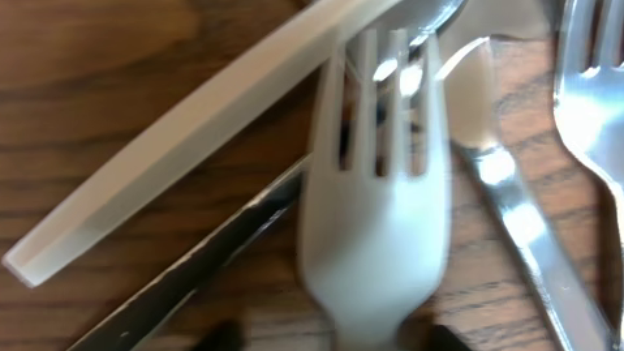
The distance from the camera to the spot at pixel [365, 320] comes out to 8.8 cm.
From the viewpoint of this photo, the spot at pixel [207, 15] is 8.3 cm away.
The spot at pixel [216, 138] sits 8.7 cm from the camera.
